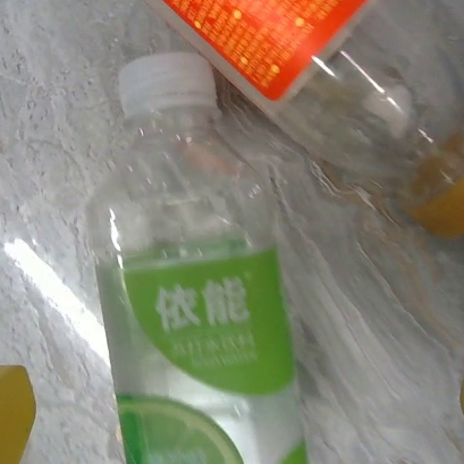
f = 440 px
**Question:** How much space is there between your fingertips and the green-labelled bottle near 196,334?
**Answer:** The green-labelled bottle near 196,334 is 3 centimeters away.

